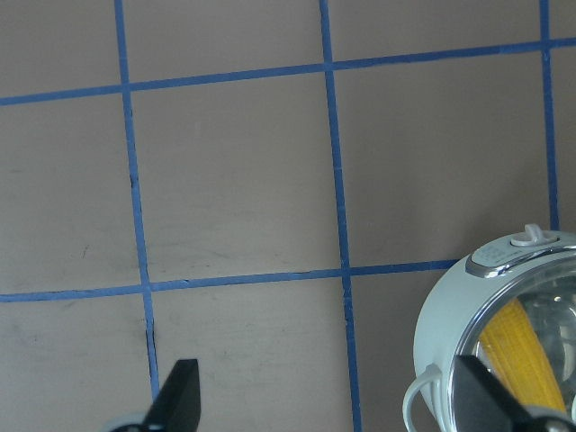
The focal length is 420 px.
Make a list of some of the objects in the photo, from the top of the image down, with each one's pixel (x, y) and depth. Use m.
white electric cooking pot: [535, 266], 0.352 m
yellow sponge: [509, 341], 0.389 m

